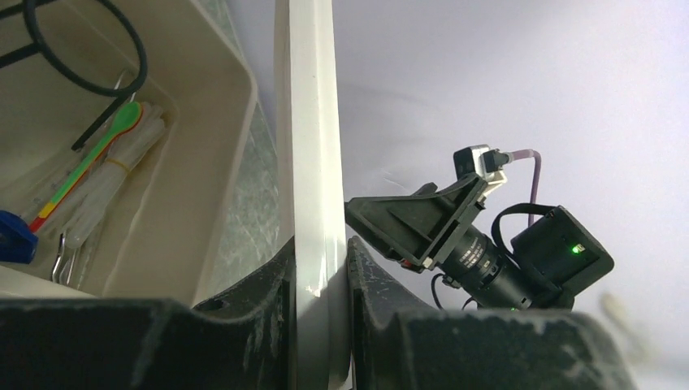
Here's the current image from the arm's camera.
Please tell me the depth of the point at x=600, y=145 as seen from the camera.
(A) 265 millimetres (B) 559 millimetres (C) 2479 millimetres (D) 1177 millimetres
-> (B)
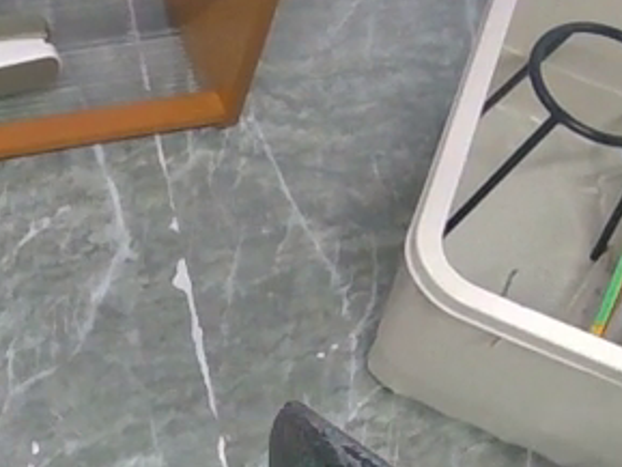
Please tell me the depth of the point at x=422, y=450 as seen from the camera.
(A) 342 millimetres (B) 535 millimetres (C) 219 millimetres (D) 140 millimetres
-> (B)
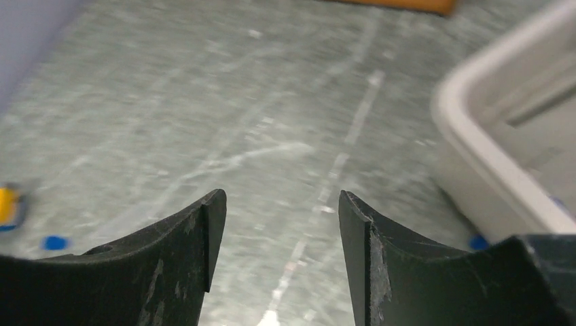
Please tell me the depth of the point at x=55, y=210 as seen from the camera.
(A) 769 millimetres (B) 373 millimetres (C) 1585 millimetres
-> (B)
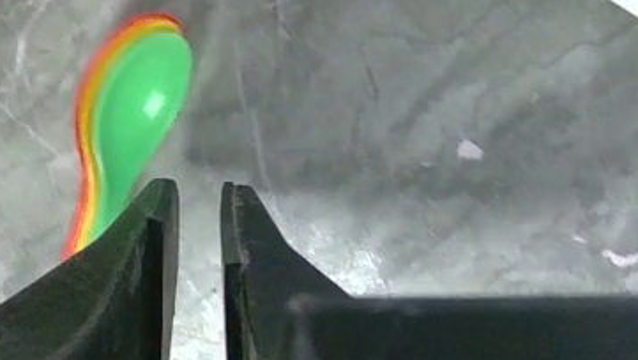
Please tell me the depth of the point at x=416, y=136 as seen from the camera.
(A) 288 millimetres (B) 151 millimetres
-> (B)
